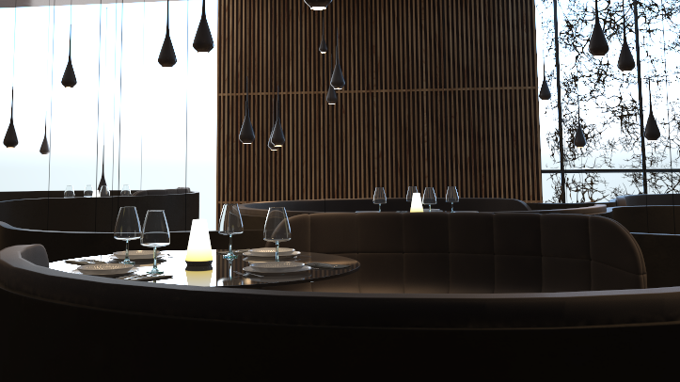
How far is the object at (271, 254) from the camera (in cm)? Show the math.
Endpoints: (241, 253), (300, 253)
True size ≈ 33.6 cm
Size in pixels = 300 - 241 = 59 px
Focal length ≈ 830 px
Depth = focal length · true size / size in pixels = 830 · 33.6 / 59 = 472.7 cm
